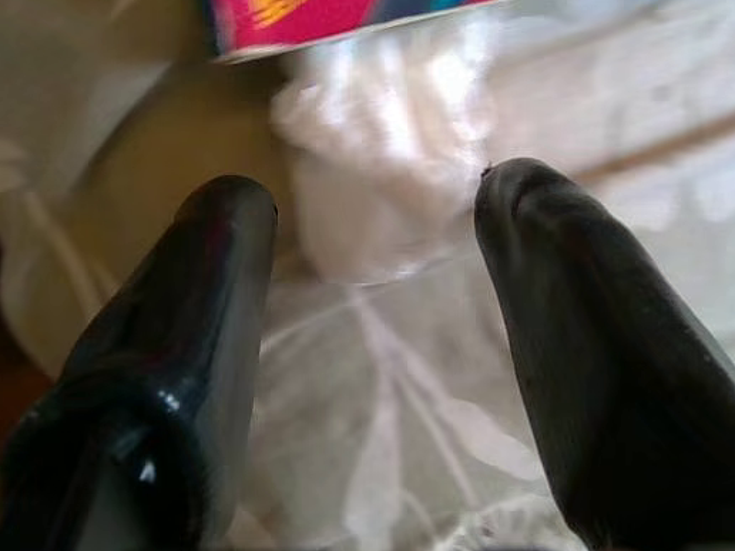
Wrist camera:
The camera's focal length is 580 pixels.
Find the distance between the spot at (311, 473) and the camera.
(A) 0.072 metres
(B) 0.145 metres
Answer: B
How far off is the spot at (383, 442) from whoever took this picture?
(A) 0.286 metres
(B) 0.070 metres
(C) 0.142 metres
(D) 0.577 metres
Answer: C
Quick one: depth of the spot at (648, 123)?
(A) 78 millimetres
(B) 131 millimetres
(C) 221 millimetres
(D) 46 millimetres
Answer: B
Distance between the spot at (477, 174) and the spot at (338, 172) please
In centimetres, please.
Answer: 2.9 centimetres
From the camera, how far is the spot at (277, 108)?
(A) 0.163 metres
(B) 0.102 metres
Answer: B
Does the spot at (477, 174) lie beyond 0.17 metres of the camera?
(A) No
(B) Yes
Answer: A
